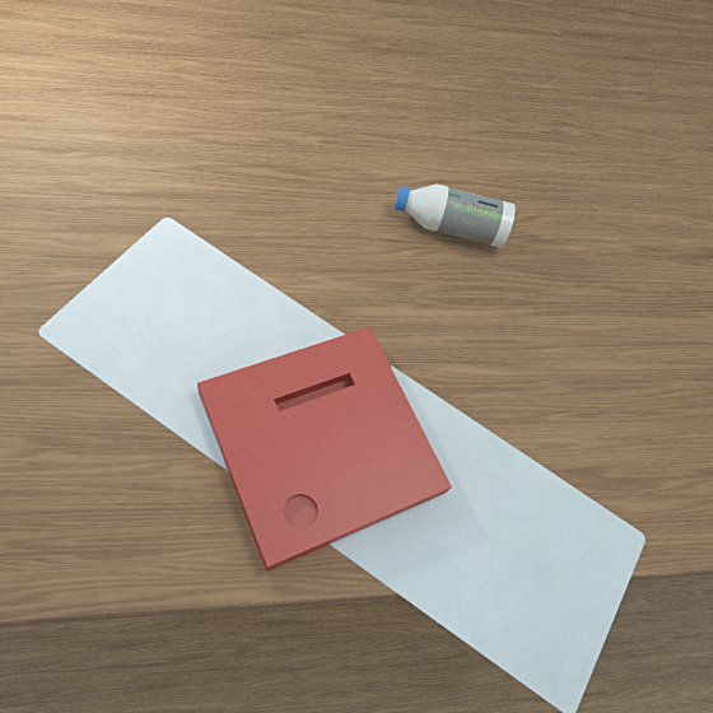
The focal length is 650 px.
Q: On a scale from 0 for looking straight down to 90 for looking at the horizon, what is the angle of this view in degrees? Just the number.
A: 29
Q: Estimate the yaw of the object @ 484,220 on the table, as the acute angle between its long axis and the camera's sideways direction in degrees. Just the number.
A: 10
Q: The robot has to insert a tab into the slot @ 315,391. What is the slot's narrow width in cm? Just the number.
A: 1.5
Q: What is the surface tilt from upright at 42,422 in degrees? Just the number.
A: 90
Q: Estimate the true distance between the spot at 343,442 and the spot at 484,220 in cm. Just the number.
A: 34.3
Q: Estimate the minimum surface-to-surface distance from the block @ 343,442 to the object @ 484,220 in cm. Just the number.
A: 17.3
